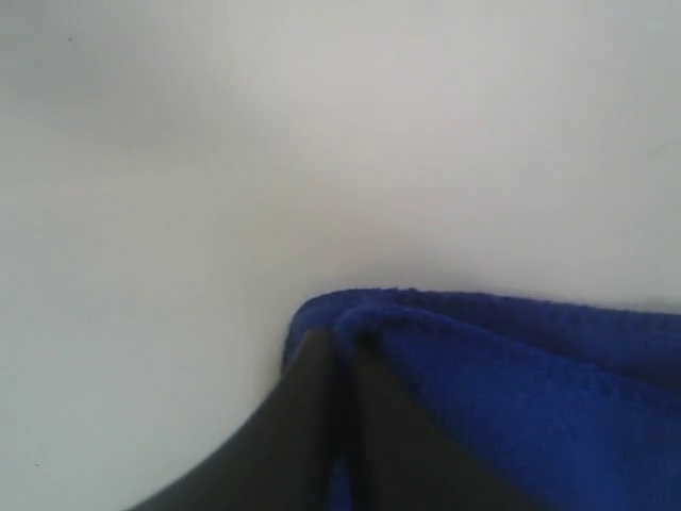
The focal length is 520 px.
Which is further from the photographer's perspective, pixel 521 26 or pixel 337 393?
pixel 521 26

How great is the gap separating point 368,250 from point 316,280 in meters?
0.017

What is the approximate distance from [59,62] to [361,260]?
0.383ft

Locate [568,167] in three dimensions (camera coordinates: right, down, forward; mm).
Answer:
(57, -17, 131)

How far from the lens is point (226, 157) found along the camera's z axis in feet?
0.501

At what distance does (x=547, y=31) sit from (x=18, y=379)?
182 mm

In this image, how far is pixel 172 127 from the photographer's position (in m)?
0.157

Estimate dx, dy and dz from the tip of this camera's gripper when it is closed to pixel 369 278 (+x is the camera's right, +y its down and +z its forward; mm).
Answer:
(9, -20, 20)

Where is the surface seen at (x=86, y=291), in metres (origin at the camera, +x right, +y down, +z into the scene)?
(-0.076, 0.017, 0.160)

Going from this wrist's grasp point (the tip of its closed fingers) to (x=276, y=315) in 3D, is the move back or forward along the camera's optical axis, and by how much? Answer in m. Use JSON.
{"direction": "forward", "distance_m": 0.025}

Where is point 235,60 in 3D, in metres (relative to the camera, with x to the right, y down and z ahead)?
(-0.030, -0.051, 0.154)

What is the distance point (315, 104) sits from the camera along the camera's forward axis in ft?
0.483

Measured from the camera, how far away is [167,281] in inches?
6.05

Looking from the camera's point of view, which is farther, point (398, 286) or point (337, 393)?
point (398, 286)

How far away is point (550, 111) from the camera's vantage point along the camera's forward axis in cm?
13.3

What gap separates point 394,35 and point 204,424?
4.70 inches

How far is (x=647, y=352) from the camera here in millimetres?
126

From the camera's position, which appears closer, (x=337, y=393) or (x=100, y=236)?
(x=337, y=393)

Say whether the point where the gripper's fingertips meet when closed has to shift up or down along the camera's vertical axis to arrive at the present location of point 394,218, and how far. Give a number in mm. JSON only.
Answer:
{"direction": "up", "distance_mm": 36}

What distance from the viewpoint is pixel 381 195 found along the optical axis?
14.1cm

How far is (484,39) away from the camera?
138 mm

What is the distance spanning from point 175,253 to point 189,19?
71 mm

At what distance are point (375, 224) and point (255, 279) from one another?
37mm

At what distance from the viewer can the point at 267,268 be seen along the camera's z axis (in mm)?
147

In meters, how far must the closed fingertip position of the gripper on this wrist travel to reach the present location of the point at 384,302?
0.024
